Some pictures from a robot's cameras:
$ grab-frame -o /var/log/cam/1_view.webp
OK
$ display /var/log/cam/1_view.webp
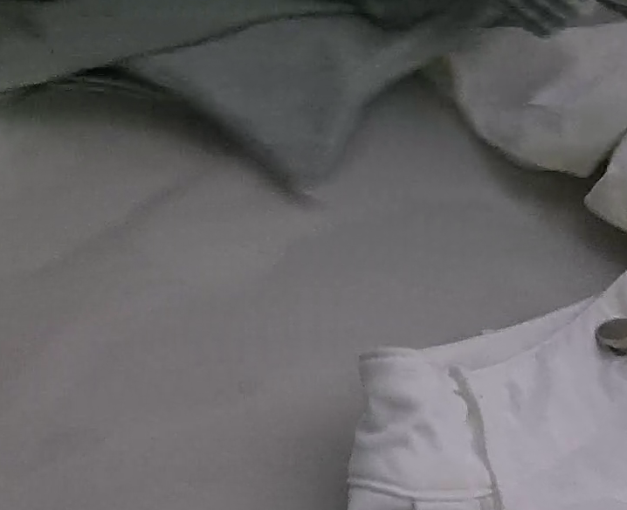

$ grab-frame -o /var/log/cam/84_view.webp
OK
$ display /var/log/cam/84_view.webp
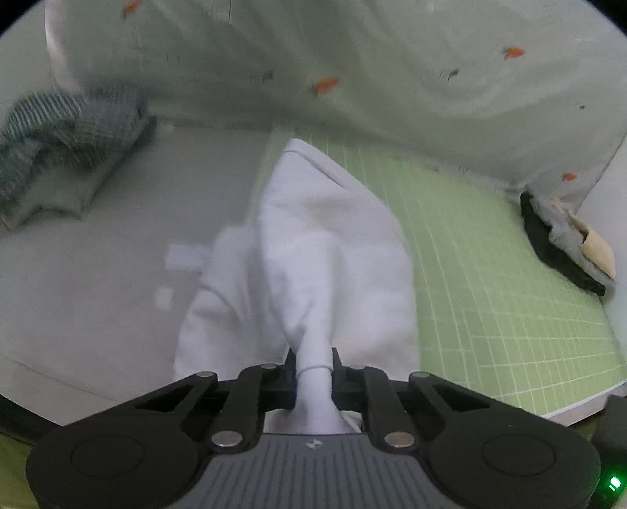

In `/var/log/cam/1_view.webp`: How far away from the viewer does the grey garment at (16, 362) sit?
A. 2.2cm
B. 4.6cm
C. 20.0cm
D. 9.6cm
C

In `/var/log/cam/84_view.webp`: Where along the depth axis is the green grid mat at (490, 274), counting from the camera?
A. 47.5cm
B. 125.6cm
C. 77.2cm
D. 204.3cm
A

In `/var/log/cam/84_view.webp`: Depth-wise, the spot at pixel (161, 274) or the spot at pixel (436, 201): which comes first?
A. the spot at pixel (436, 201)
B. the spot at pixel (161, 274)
B

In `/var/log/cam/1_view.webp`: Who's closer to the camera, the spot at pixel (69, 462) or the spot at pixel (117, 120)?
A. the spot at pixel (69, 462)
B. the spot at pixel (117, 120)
A

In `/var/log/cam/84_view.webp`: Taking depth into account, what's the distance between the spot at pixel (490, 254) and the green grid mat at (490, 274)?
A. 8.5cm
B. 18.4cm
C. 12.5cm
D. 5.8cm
D

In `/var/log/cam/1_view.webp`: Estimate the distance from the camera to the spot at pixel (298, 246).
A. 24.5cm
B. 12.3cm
A

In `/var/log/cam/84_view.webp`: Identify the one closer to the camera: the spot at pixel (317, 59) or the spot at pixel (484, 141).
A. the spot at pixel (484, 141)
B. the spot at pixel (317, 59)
B

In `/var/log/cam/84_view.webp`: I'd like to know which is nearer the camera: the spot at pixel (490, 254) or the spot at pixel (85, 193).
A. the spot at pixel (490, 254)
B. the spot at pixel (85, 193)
B

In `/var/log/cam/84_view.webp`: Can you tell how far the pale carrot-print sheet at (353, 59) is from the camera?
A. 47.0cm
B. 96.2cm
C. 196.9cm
A

